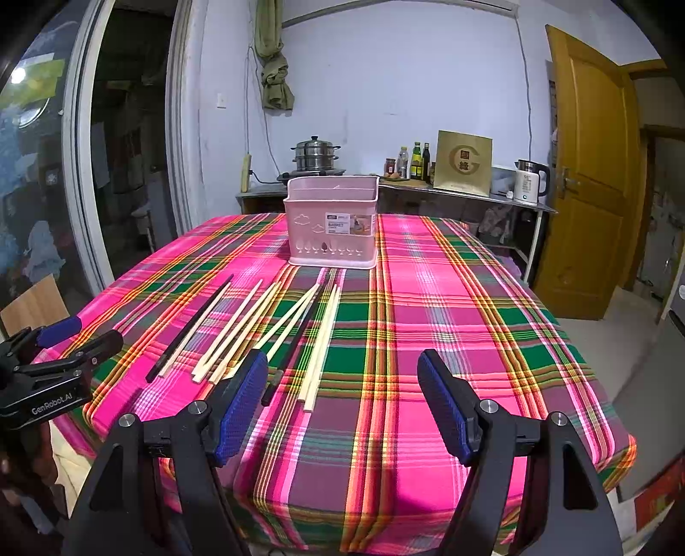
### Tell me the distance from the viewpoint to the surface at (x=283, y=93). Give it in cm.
Close to 144.3 cm.

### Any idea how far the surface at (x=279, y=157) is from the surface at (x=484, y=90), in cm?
My estimate is 154.4 cm.

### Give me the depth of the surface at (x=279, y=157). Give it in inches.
The camera is 68.7 in from the surface at (x=279, y=157).

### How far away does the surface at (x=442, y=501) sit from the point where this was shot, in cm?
That's 11.8 cm.

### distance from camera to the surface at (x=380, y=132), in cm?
It's roughly 151.2 cm from the lens.

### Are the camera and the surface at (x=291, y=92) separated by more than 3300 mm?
no

